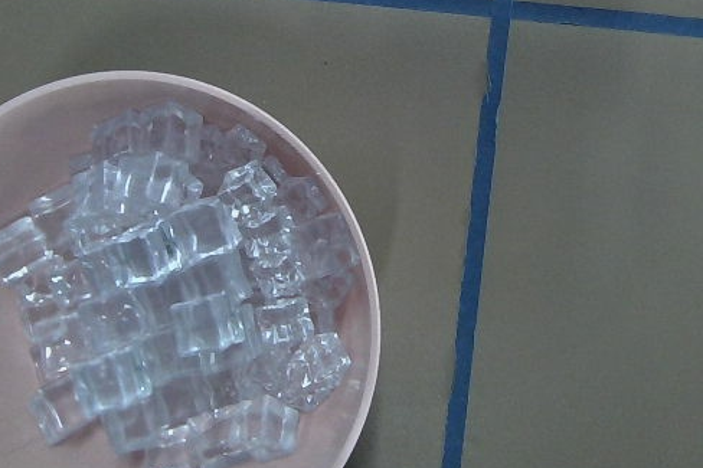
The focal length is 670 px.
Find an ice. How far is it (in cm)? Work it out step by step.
Position in the image: (56, 412)
Edge pixels: (45, 384), (70, 436)
Apparent size = √((70 − 45)² + (436 − 384)²) = 58 px
True size ≈ 2.7 cm
Distance from the camera = focal length × true size / apparent size = 670 × 2.7 / 58 = 31.2 cm
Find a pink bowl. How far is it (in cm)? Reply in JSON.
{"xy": [12, 154], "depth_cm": 28.8}
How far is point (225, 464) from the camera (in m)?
0.31
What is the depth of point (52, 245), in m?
0.31
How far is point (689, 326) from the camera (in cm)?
34.5
